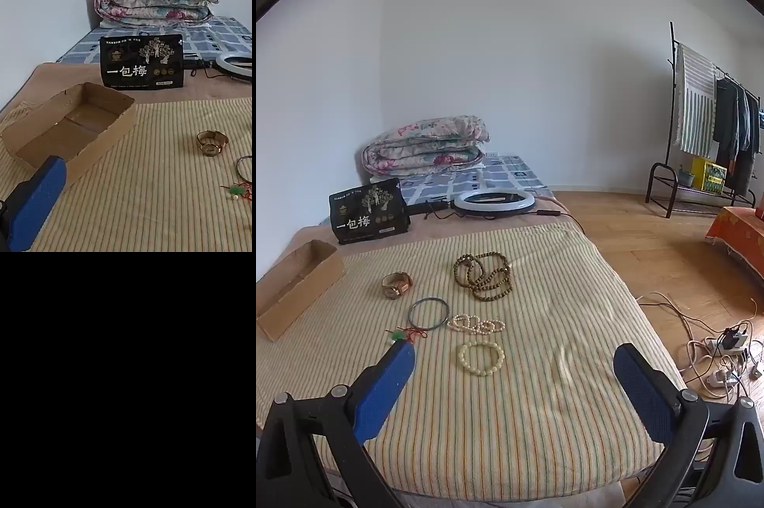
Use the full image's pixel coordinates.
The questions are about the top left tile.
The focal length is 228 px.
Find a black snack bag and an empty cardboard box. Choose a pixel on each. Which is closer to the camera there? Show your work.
Black snack bag: pixel (142, 63), depth ≈ 63.0 cm
Empty cardboard box: pixel (71, 129), depth ≈ 47.5 cm
Comparison: 47.5 < 63.0
Answer: empty cardboard box
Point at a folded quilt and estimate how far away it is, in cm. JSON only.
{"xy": [156, 2], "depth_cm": 127.5}
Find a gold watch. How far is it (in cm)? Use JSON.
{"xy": [211, 142], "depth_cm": 45.0}
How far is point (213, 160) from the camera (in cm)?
40.8
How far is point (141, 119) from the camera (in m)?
0.524
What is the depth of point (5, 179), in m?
0.341
